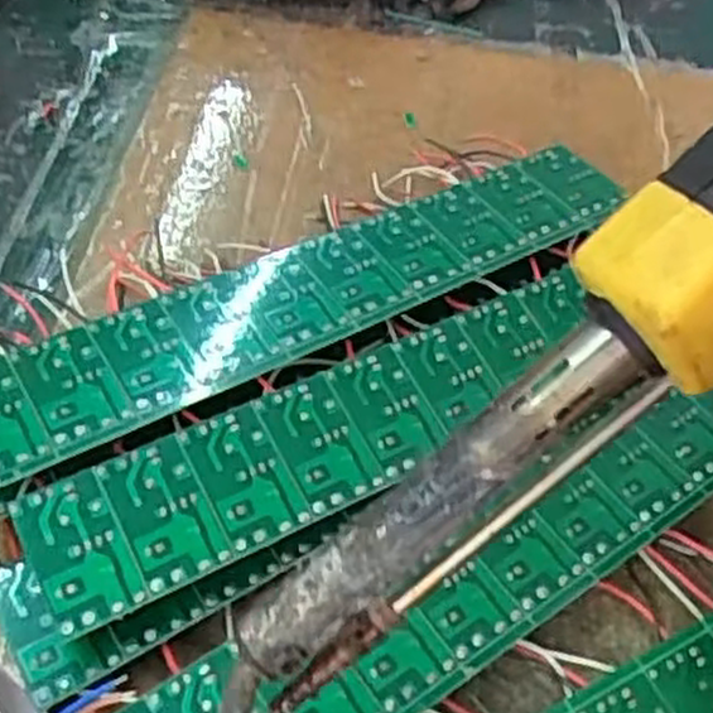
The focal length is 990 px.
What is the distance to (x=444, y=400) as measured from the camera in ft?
0.85

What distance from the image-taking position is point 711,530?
0.27m

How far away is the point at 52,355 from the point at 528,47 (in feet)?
0.82

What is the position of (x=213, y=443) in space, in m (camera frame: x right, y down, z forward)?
(-0.035, 0.021, 0.246)

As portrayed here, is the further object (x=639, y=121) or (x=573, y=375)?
(x=639, y=121)

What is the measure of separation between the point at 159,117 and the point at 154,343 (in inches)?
5.39

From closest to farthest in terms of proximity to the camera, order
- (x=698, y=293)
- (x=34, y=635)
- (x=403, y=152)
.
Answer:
(x=698, y=293) < (x=34, y=635) < (x=403, y=152)

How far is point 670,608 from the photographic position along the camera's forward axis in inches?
10.17

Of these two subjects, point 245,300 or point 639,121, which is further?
point 639,121

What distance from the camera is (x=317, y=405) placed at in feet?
0.84

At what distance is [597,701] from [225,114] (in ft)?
0.78

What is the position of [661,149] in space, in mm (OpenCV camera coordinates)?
(116, -78, 369)

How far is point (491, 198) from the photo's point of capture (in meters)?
0.30

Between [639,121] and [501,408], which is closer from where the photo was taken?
[501,408]

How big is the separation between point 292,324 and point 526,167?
0.331 ft

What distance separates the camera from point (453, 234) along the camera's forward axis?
0.29 meters

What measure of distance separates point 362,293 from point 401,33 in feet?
0.59

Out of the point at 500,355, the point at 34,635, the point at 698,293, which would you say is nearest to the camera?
the point at 698,293

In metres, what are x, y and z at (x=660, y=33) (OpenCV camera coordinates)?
(0.133, -0.141, 0.423)

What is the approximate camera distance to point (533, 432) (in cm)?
17.0

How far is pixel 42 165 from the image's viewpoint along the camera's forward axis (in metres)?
0.35

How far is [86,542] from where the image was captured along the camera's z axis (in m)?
0.23

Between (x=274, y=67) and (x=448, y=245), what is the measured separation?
137 millimetres
